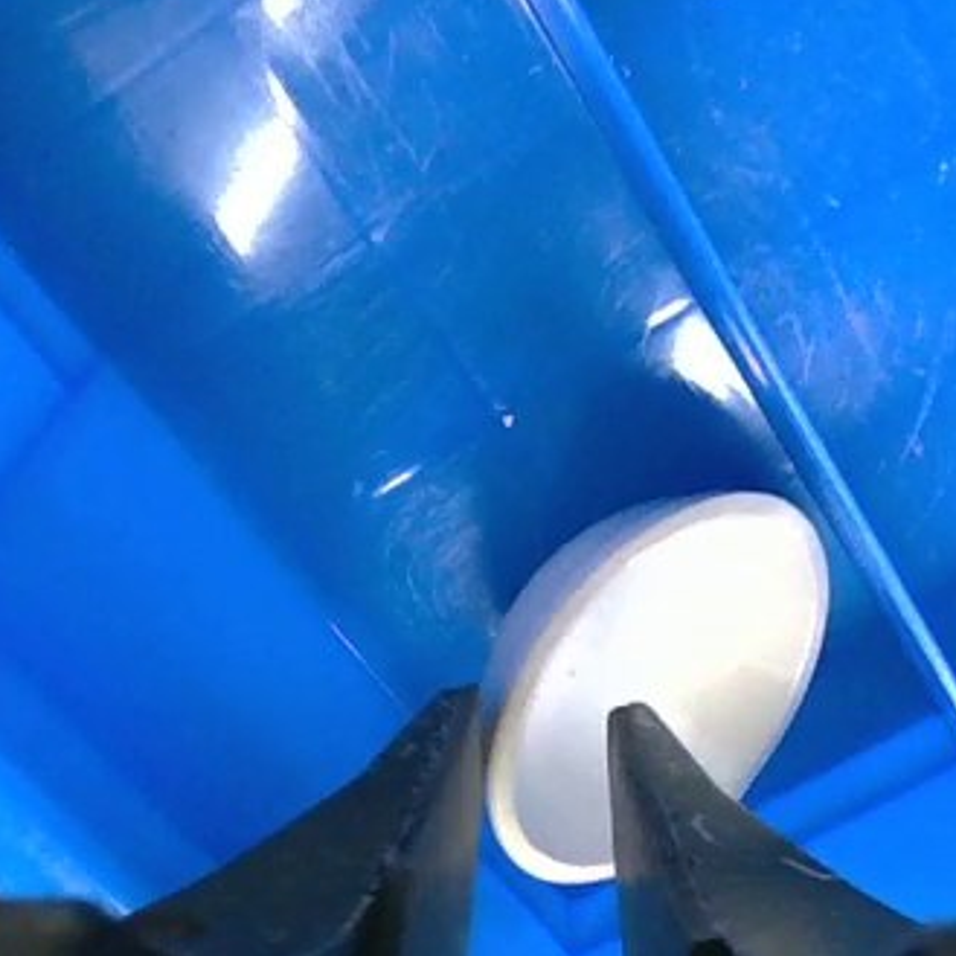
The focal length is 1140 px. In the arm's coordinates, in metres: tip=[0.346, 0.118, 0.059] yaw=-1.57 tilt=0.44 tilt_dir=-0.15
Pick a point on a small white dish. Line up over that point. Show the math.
Small white dish: pixel (684, 608)
Where the gripper would land: (538, 697)
Error right in the image ≈ 0.021 m
Error up in the image ≈ 0.011 m
Image right, in the arm's axes = (cos(yaw), sin(yaw)) = (cos(-1.57), sin(-1.57)) = (0.001, -1.000)
Image up, in the arm's axes = (-sin(yaw), cos(yaw)) = (1.000, 0.001)
Move = error right × image right + error up × image up = 0.021 × (0.001, -1.000) + 0.011 × (1.000, 0.001) = (0.011, -0.021) m
New position = tip + move = (0.346, 0.118) + (0.011, -0.021) = (0.357, 0.097) m
Length of the move = √(0.011² + (-0.021)²) = 0.024 m
Already lined up (within 0.02 m)? 0.024 ≥ 0.02, so no
